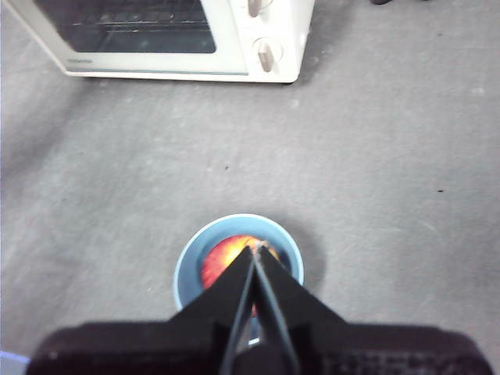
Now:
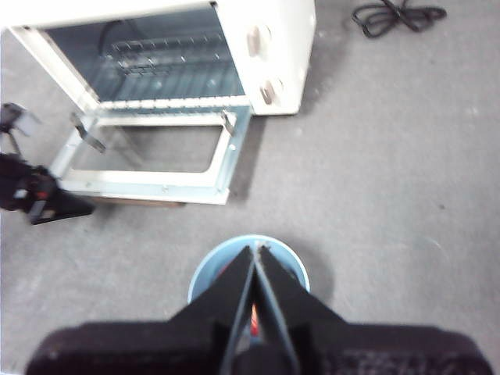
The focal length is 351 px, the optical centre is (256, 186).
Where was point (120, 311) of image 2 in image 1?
[101, 286]
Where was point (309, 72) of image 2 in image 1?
[309, 38]
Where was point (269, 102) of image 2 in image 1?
[267, 69]
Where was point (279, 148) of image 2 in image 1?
[274, 119]
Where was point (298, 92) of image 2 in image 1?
[297, 60]
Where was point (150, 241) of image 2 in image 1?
[133, 214]
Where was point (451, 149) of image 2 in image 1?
[454, 131]
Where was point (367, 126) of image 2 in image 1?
[368, 101]
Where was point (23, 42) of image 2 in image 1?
out of view
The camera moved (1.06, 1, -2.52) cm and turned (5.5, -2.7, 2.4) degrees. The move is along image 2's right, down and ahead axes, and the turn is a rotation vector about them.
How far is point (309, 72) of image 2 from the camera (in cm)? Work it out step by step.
Same point in image 1: (309, 38)
Lens distortion: small
Corrected for the turn = (309, 38) rotated by (-5.5, 2.7, -2.4) degrees = (318, 73)
Disparity in x = 318 - 309 = 9 px, too small to triangulate
Estimated depth: about 56.7 cm
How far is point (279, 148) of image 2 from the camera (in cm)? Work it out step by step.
Same point in image 1: (274, 119)
Lens distortion: small
Corrected for the turn = (274, 119) rotated by (-5.5, 2.7, -2.4) degrees = (288, 152)
Disparity in x = 288 - 279 = 9 px, too small to triangulate
Estimated depth: about 49.8 cm
